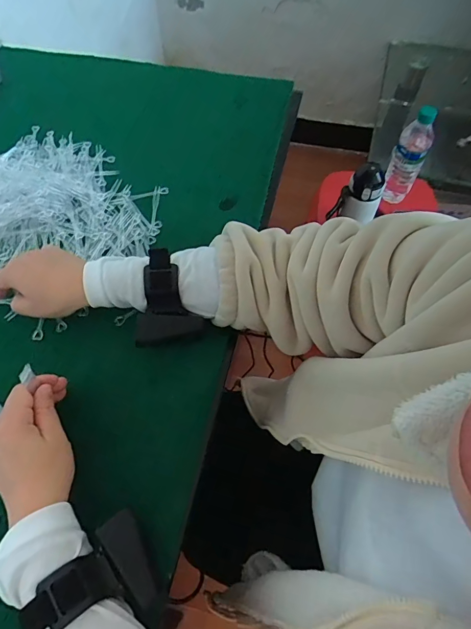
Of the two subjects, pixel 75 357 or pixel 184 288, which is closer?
pixel 184 288

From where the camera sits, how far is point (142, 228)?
508 millimetres

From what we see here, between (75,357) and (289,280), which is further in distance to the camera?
(75,357)

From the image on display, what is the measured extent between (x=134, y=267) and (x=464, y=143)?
1046mm

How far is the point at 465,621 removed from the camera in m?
0.163

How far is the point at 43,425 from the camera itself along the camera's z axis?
34.2cm

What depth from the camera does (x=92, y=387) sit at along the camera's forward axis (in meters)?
0.481

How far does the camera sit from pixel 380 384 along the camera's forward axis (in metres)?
0.295

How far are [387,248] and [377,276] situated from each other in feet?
0.097

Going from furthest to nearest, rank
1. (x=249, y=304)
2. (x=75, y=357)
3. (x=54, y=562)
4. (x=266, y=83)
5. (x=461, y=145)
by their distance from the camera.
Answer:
(x=461, y=145)
(x=266, y=83)
(x=75, y=357)
(x=249, y=304)
(x=54, y=562)

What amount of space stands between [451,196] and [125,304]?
3.808ft

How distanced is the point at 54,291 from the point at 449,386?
36.1 cm

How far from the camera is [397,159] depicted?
2.678ft

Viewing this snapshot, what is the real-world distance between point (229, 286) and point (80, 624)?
0.293 m

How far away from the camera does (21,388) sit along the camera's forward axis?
345mm

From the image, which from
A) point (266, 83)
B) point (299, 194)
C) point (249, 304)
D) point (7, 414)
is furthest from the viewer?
point (299, 194)

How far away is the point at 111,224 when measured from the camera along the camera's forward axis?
0.513m

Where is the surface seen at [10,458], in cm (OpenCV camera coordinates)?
(-18.5, 11.8, 31.8)

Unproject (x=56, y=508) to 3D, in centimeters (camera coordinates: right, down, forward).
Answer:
(-14.4, 15.6, 31.2)

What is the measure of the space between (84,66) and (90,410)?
63.6 cm

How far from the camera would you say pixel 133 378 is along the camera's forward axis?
1.636 feet

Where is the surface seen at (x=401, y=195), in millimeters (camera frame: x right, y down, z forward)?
(383, -273, 892)

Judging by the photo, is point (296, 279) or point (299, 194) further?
point (299, 194)
